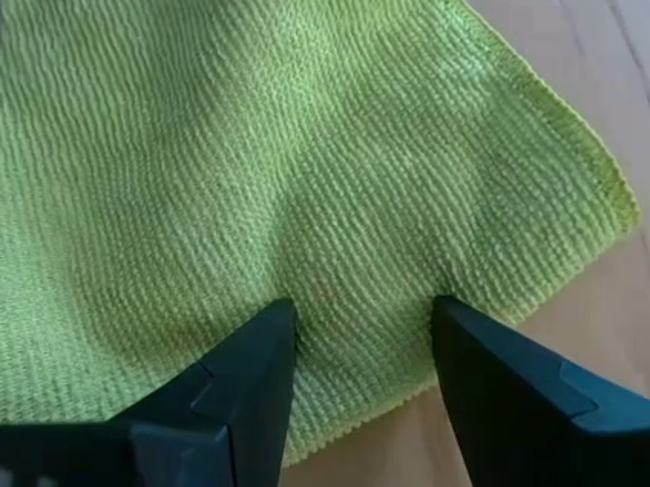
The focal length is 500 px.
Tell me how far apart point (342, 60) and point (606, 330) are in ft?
0.290

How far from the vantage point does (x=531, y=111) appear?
0.386ft

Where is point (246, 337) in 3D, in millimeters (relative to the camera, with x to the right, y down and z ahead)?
(-13, 16, 83)

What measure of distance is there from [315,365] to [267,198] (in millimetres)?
40

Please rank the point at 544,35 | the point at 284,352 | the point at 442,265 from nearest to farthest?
the point at 284,352 < the point at 442,265 < the point at 544,35

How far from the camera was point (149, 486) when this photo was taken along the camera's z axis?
0.037 metres

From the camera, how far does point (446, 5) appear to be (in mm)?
129

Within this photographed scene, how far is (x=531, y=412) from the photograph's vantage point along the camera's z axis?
0.067 meters

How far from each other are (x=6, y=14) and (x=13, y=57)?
0.47 inches

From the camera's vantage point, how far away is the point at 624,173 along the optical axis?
0.117 m

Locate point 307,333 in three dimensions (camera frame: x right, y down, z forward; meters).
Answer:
(-0.004, 0.019, 0.108)

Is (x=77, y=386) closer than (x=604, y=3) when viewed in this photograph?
Yes

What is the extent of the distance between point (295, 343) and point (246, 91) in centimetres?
6.2

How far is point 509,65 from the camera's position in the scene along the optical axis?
0.400 feet

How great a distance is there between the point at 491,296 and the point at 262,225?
0.173 ft

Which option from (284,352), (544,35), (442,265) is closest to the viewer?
(284,352)

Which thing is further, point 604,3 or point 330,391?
point 604,3

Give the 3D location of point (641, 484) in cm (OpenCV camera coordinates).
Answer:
(3.0, 2.3, 4.8)

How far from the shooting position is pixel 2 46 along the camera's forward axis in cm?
12.6

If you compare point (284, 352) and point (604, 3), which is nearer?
point (284, 352)

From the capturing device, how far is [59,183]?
12.1cm

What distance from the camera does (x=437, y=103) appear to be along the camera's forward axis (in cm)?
12.1

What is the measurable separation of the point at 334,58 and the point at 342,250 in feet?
0.170
